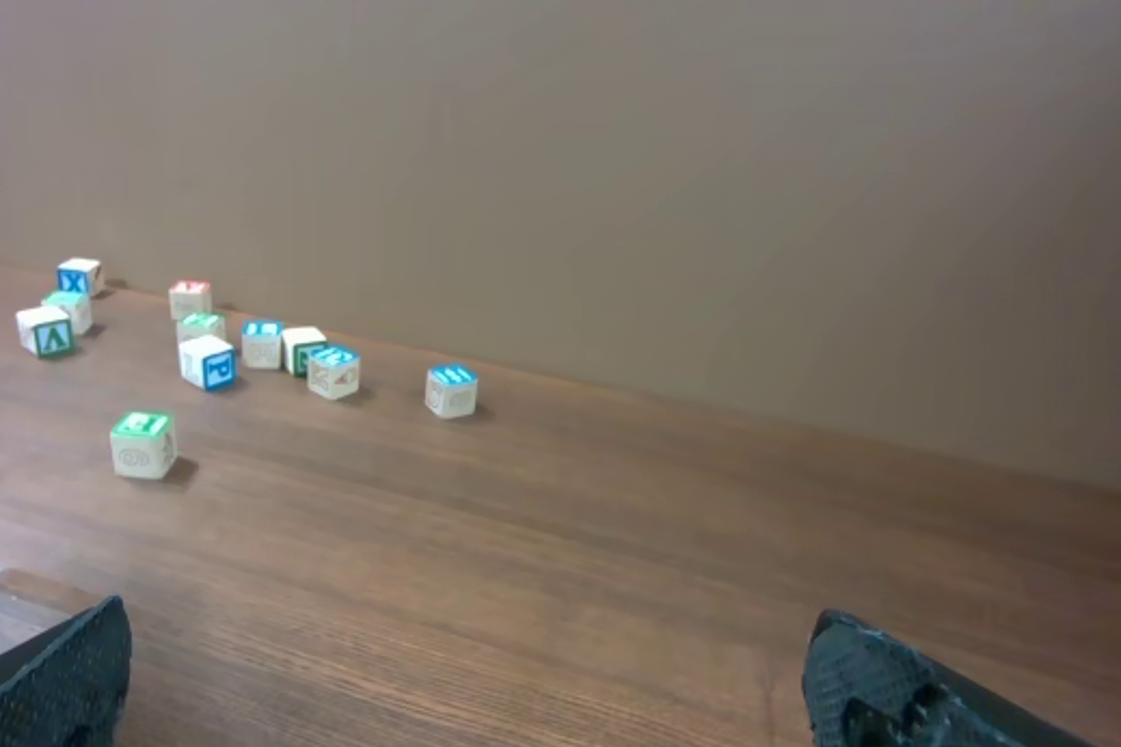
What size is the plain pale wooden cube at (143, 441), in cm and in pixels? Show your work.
Physical span ≈ 4.0 cm
Opposite edges: (143, 413), (143, 478)
Span in the image = 478 - 413 = 65 px
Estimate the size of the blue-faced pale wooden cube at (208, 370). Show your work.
Physical span ≈ 4.3 cm
Opposite edges: (208, 335), (208, 389)
Span in the image = 389 - 335 = 54 px
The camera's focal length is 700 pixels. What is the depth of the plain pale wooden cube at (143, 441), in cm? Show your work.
Distance from the camera = focal length * physical span / span in the image = 700 * 4.0 / 65 = 43.1 cm
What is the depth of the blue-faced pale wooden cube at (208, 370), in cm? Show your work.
Distance from the camera = focal length * physical span / span in the image = 700 * 4.3 / 54 = 55.7 cm
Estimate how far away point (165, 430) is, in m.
0.433
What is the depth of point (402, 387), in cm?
58.8
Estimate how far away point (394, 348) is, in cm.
65.7
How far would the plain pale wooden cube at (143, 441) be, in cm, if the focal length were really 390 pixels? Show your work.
Distance from the camera = focal length * physical span / span in the image = 390 * 4.0 / 65 = 24.0 cm
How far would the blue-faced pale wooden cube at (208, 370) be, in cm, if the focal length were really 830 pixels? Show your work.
Distance from the camera = focal length * physical span / span in the image = 830 * 4.3 / 54 = 66.1 cm
